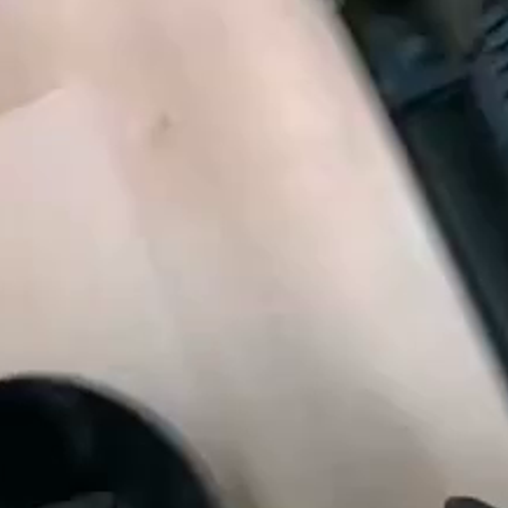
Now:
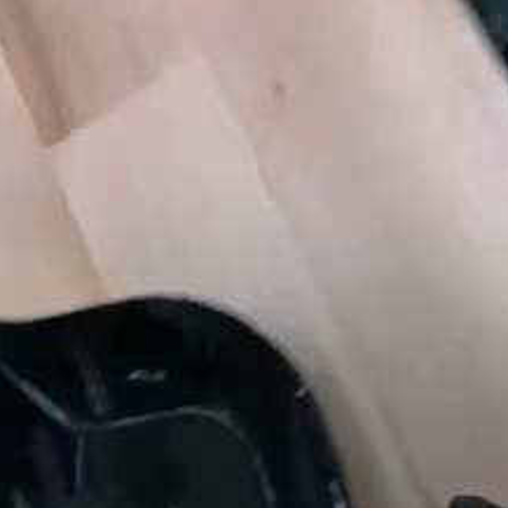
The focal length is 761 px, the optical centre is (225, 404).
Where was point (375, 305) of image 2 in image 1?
[240, 365]
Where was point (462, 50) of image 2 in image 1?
[352, 111]
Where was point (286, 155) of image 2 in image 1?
[164, 197]
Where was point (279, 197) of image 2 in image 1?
[152, 240]
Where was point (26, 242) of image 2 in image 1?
out of view
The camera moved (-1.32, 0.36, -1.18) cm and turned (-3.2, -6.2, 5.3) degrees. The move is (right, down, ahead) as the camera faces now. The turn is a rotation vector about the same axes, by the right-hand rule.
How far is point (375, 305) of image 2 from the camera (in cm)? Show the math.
Match in image 1: (240, 365)
Lens distortion: small
Corrected for the turn = (240, 365) rotated by (3.2, 6.2, -5.3) degrees = (317, 317)
Parallax in x = 317 - 375 = -58 px
Pixels from centre = 317 - 225 = 92 px
Depth = (focal length · move right - pixels from centre · move ahead) / parallax = (761 · (-1.32) - 92 · (-1.18)) / (-58) = (-1004.52 - (-108.56)) / (-58) = -895.96 / (-58) = 15.4 cm
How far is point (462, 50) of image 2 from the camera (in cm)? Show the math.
Match in image 1: (352, 111)
Lens distortion: small
Corrected for the turn = (352, 111) rotated by (3.2, 6.2, -5.3) degrees = (411, 39)
Parallax in x = 411 - 462 = -51 px
Pixels from centre = 411 - 225 = 186 px
Depth = (focal length · move right - pixels from centre · move ahead) / parallax = (761 · (-1.32) - 186 · (-1.18)) / (-51) = (-1004.52 - (-219.48)) / (-51) = -785.04 / (-51) = 15.4 cm
